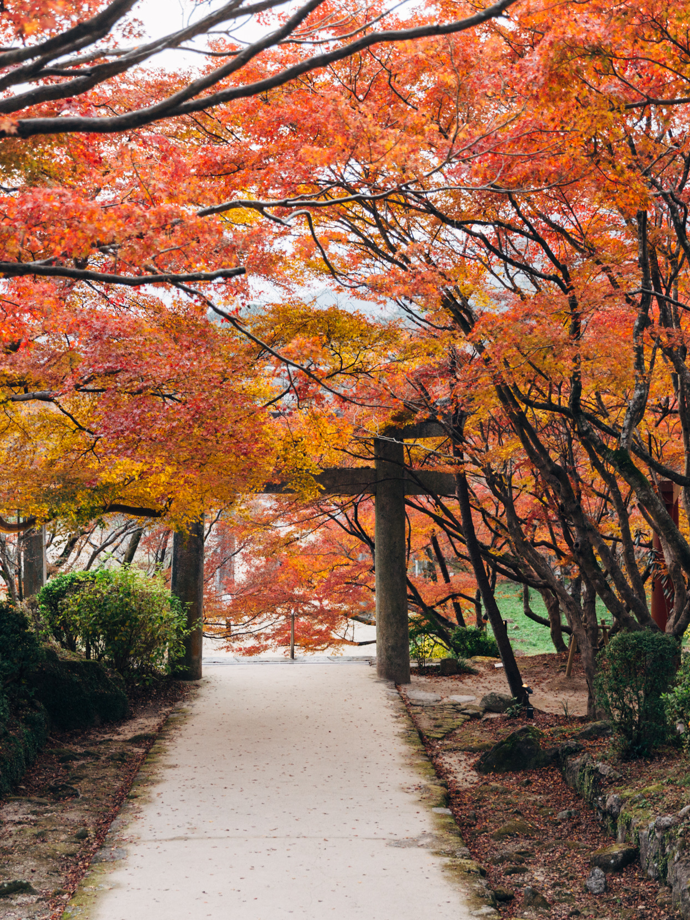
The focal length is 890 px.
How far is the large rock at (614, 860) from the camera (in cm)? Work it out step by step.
Edges: (590, 863), (638, 853)
Real span ≈ 29.3 cm
Apparent span = √((638 - 590)² + (863 - 853)²) = 49 px
Distance from the camera = focal length × real span / apparent span = 890 × 29.3 / 49 = 532.2 cm
